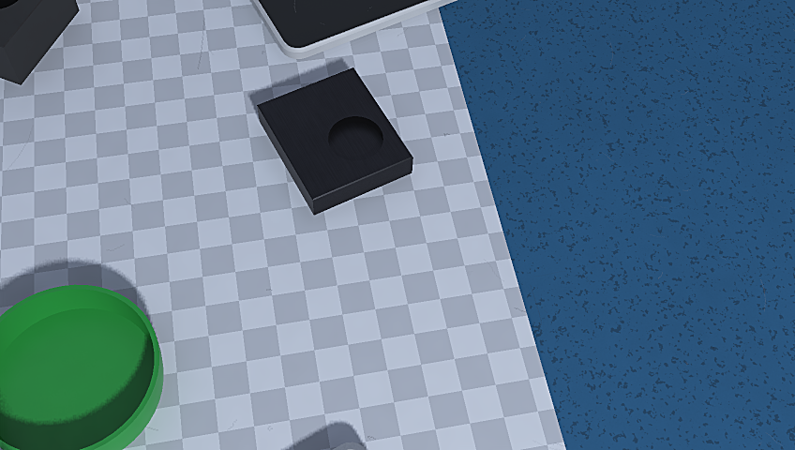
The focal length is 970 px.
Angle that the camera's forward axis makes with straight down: 31°
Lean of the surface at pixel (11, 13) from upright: 90°
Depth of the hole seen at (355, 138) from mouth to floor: 5 millimeters
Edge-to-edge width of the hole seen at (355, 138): 27 millimeters
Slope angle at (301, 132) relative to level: 0°
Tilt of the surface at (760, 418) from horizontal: 0°
